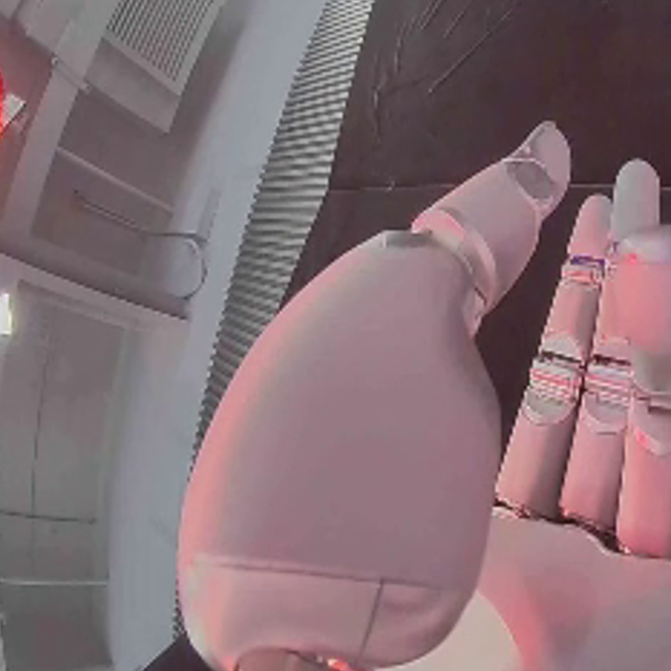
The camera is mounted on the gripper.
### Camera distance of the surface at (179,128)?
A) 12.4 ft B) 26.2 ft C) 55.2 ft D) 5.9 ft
D)

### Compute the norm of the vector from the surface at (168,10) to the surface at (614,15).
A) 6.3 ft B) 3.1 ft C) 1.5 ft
A)

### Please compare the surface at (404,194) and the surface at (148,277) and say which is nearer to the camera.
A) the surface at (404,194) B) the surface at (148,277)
A)

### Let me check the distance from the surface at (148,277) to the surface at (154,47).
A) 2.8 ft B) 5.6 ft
A)

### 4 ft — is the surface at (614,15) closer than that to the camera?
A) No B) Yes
B)

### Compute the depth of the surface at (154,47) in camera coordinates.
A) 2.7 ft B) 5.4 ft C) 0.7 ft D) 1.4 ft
B)

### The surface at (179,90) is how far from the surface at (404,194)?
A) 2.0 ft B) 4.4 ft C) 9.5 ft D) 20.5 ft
B)

